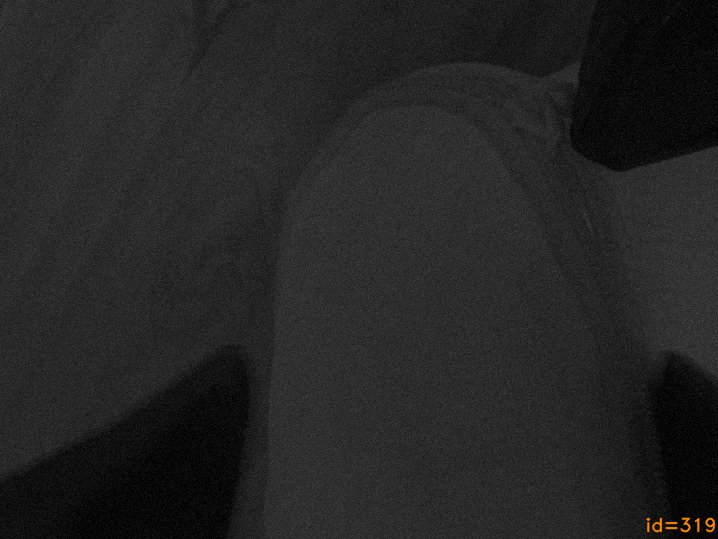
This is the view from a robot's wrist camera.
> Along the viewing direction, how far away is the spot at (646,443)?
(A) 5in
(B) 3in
(A) 5in
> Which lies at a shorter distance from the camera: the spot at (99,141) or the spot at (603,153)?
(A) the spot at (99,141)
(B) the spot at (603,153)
(B) the spot at (603,153)
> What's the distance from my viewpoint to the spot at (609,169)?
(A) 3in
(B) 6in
(B) 6in
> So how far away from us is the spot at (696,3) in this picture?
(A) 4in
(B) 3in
(A) 4in
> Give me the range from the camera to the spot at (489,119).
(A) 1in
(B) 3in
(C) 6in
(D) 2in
(C) 6in
